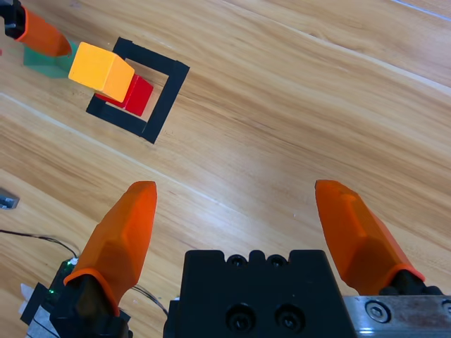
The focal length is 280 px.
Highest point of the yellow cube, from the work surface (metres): 0.080
